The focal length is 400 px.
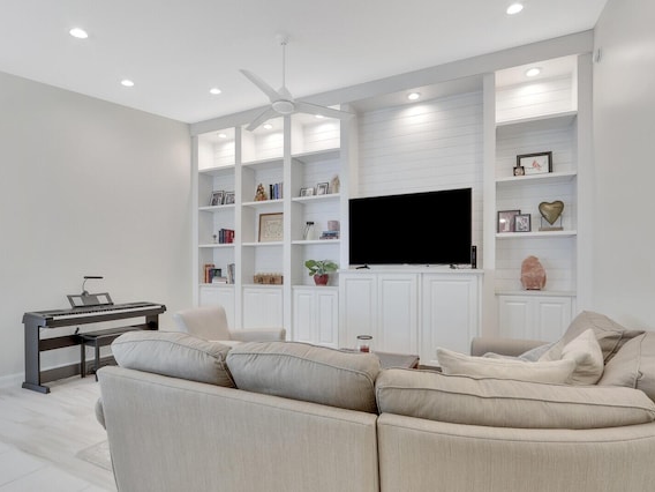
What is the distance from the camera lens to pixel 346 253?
4645mm

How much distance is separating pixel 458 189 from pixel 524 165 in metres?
0.71

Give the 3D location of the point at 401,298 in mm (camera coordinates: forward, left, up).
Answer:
(4199, -778, -548)

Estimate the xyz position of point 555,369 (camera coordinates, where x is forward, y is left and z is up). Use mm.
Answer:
(1401, -795, -428)

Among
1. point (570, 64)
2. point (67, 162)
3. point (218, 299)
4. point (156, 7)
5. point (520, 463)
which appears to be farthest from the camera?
point (218, 299)

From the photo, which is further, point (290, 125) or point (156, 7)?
point (290, 125)

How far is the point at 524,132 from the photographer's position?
409 cm

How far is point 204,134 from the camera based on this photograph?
19.4ft

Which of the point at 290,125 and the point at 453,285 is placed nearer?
the point at 453,285

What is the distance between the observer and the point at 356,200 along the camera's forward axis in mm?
4582

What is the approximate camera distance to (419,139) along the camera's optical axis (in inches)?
182

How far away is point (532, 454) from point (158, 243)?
5.32 m

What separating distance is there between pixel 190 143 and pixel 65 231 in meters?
2.19

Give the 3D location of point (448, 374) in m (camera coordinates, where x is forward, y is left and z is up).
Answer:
(1.34, -0.40, -0.43)

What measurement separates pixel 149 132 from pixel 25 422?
3694 mm

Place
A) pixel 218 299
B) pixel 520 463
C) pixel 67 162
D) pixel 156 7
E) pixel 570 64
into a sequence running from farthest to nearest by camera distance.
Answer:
1. pixel 218 299
2. pixel 67 162
3. pixel 570 64
4. pixel 156 7
5. pixel 520 463

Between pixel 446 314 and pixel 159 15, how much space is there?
12.0 ft

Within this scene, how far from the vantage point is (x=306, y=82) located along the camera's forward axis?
459 centimetres

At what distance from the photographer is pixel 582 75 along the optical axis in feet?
11.7

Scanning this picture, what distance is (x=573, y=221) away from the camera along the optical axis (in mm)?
3847

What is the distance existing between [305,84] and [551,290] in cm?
344

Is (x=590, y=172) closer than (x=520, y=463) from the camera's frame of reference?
No

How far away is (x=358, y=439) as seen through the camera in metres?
1.21
